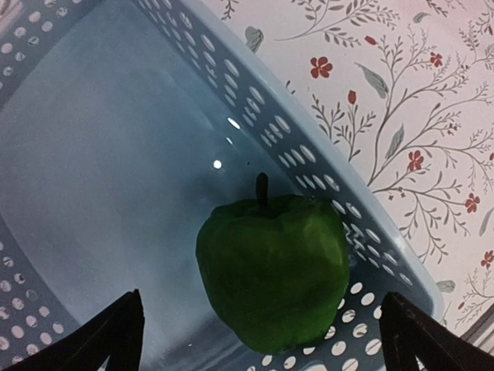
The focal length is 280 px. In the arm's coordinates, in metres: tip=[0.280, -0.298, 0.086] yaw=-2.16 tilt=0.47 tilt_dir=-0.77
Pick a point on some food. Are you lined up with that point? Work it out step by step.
Food: pixel (272, 255)
Going straight down, the gripper lands at: (259, 296)
Gap right in the image ~ 0.006 m
Gap up in the image ~ 0.018 m
Image right, in the arm's axes = (cos(yaw), sin(yaw)) = (cos(-2.16), sin(-2.16)) = (-0.556, -0.831)
Image up, in the arm's axes = (-sin(yaw), cos(yaw)) = (0.831, -0.556)
Move = gap right * image right + gap up * image up = 0.006 * (-0.556, -0.831) + 0.018 * (0.831, -0.556) = (0.012, -0.015) m
New position = tip + move = (0.280, -0.298) + (0.012, -0.015) = (0.292, -0.313) m
Length of the move = sqrt(0.012**2 + (-0.015)**2) = 0.019 m
Lined up (within 0.02 m)? 0.019 < 0.02, so yes
